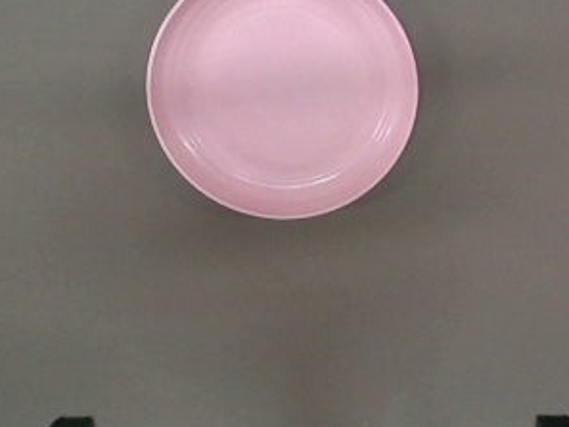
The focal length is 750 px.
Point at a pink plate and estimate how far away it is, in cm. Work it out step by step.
Position in the image: (284, 75)
Edges: (148, 87), (416, 87)
Apparent size = 416 - 148 = 268 px
Physical size ≈ 19.7 cm
Distance = focal length · physical size / apparent size = 750 · 19.7 / 268 = 55.1 cm
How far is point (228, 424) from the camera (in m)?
0.663
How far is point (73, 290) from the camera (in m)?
0.610
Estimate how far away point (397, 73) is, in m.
0.556
